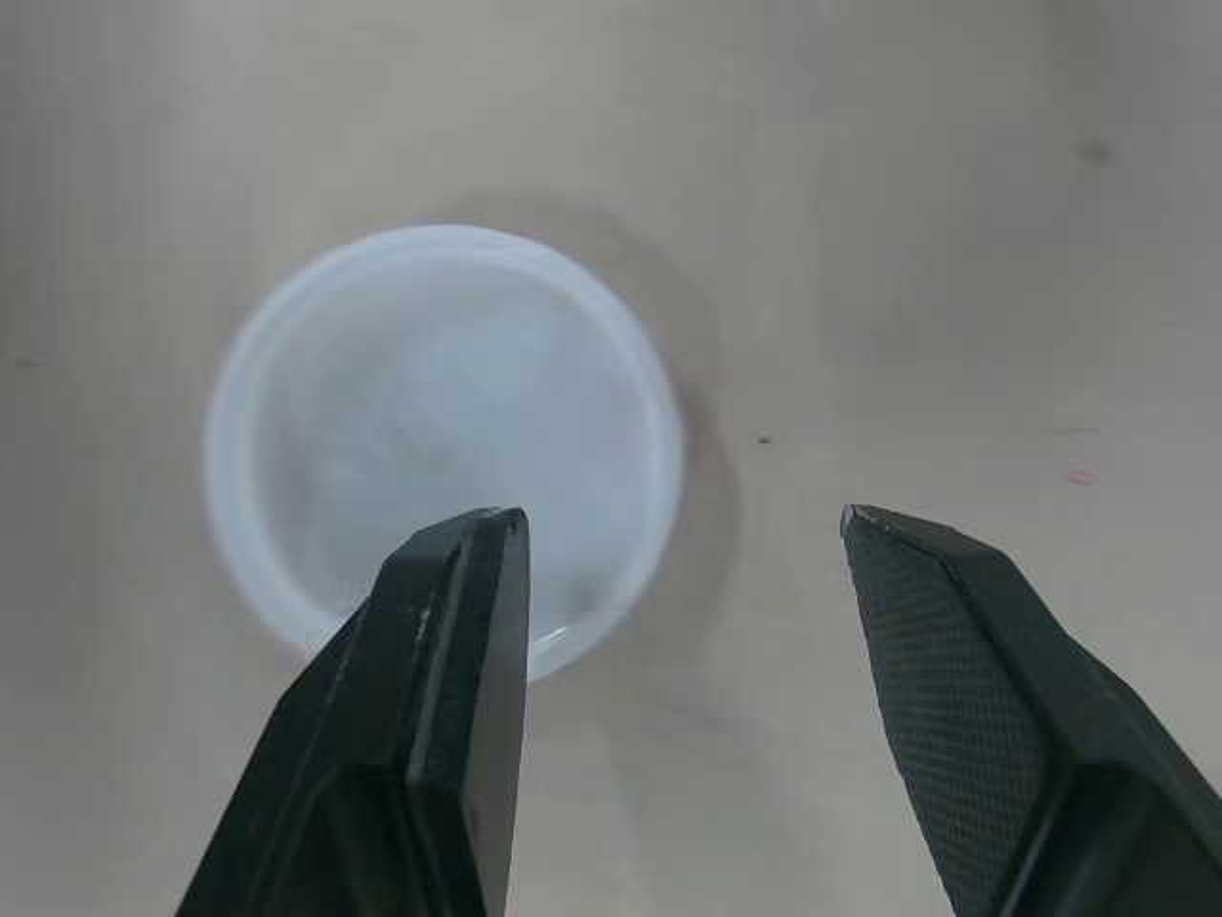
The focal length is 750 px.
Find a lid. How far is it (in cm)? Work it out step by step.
Pixel: (442, 430)
Edges: (207, 413), (682, 478)
Apparent size = sqrt((682 - 207)^2 + (478 - 413)^2) = 479 px
Real size: about 7.4 cm
Distance from the camera = focal length * real size / apparent size = 750 * 7.4 / 479 = 11.6 cm
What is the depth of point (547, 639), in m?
0.114
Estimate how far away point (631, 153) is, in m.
0.117
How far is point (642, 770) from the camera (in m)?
0.110
